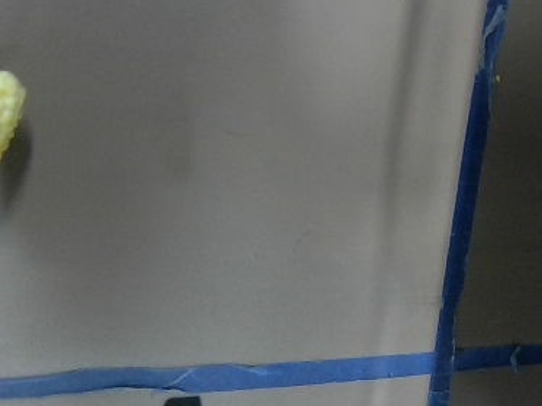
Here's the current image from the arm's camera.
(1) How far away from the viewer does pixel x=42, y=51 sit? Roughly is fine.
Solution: 22 cm
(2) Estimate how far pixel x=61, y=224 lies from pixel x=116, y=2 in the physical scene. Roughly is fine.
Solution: 8 cm
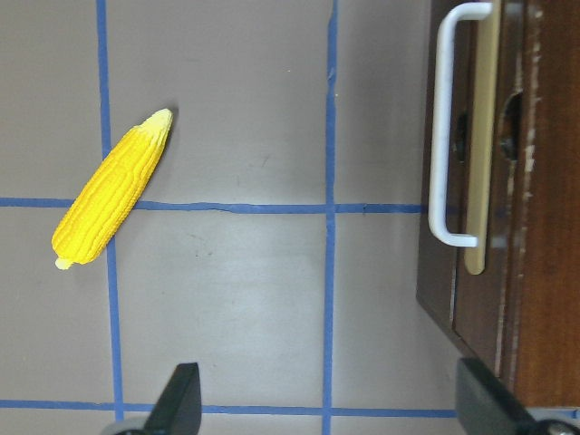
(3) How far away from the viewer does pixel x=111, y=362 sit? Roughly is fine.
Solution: 48 cm
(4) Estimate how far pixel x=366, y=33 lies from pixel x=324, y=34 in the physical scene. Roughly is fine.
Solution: 4 cm
